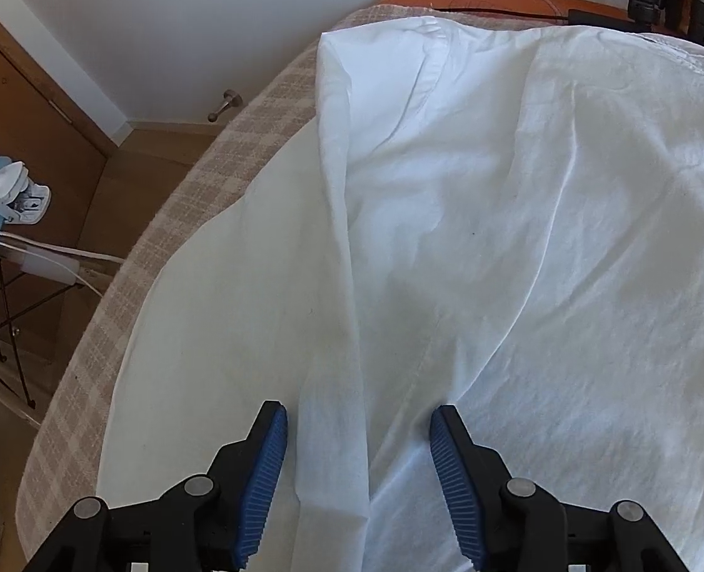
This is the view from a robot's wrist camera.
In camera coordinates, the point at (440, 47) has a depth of 0.179 m.
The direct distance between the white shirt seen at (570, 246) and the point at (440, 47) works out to 0.134 m.
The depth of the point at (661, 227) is 0.106 m.
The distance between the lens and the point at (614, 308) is 0.105 m.
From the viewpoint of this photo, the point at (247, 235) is 0.171 m away.
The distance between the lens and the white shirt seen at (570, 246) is 0.121 m.
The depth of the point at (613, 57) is 0.148 m.
